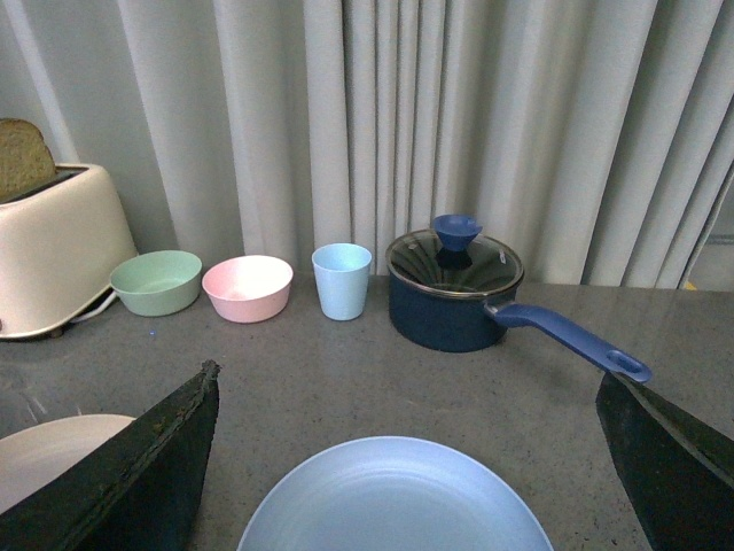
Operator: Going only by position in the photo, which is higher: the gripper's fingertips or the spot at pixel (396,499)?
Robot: the gripper's fingertips
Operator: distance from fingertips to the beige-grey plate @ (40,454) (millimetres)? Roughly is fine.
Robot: 433 millimetres
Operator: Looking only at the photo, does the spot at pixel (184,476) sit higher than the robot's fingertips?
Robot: no
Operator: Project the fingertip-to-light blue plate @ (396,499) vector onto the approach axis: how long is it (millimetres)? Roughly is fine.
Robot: 156 millimetres
